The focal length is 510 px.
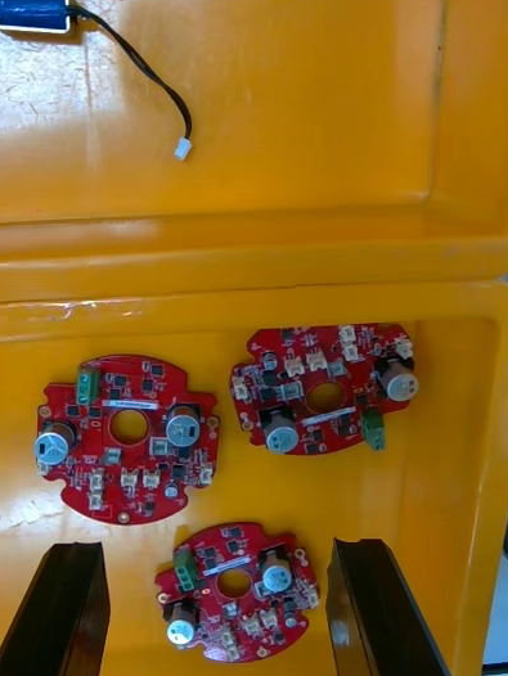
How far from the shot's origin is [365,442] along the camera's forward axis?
11.09 inches

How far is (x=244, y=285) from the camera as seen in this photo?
0.584 ft

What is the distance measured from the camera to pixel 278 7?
20.4 centimetres

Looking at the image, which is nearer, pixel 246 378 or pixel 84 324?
pixel 84 324

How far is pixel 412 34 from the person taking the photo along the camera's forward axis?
214 mm

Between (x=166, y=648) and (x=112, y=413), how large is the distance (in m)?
0.171

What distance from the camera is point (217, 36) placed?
20.6cm

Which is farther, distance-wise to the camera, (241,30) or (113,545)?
(113,545)

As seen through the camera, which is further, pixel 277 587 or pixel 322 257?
pixel 277 587

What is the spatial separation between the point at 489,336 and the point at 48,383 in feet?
0.662

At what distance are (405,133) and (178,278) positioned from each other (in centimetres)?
13.0

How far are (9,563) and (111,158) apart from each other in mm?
234

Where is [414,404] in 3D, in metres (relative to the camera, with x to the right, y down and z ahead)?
(0.083, 0.034, 0.269)

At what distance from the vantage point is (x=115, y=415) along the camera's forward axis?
0.256 metres

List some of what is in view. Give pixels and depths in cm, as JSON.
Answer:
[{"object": "yellow bin", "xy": [466, 240], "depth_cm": 18.0}]

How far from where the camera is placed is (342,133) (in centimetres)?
22.5

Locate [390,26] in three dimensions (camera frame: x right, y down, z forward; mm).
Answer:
(58, -132, 212)

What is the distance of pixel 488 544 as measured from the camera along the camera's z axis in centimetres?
22.9
